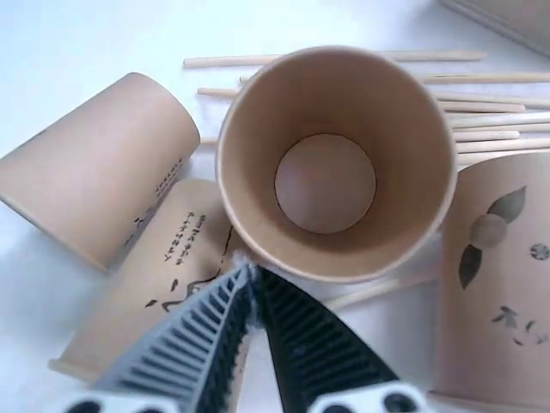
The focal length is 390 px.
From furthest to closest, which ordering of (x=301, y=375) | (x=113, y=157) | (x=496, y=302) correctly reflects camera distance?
(x=113, y=157) > (x=496, y=302) > (x=301, y=375)

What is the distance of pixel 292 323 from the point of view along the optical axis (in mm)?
105

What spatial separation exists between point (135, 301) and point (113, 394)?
0.058 m

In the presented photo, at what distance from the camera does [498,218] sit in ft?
0.451

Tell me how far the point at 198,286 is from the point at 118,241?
5.7cm

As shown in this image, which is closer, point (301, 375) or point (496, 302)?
point (301, 375)

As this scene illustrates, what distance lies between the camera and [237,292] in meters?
0.119

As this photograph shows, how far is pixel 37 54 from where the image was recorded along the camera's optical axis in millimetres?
251

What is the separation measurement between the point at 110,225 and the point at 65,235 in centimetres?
1.8

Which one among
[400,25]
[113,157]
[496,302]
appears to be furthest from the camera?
[400,25]

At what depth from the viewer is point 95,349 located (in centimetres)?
12.8

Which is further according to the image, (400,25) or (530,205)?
(400,25)

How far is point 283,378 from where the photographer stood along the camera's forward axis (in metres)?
0.095

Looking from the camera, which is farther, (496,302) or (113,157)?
(113,157)

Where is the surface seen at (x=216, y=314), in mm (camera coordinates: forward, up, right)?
(106, -31, -13)

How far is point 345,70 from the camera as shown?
126 millimetres

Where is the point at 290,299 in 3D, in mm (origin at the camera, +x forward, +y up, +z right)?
(115, -29, 7)

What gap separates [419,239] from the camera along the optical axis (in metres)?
0.112

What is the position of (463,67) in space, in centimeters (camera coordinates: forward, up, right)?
(21.5, 7.3, 10.8)

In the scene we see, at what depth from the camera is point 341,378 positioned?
0.086 metres

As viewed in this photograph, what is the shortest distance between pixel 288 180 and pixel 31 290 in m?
0.142

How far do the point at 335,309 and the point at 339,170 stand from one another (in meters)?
0.068

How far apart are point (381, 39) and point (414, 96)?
0.126 meters
